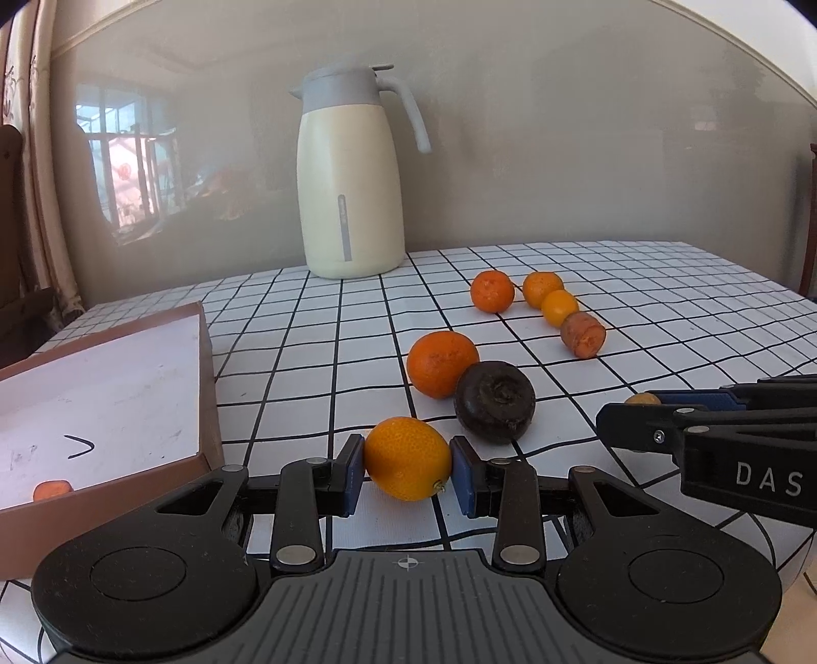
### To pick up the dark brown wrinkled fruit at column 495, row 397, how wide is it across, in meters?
Approximately 0.041 m

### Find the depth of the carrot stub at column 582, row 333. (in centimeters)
Approximately 24.1 cm

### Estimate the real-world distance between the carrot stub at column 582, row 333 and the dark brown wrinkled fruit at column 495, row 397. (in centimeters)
Approximately 10.3 cm

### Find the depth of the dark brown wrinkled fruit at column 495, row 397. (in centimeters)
Approximately 18.2 cm

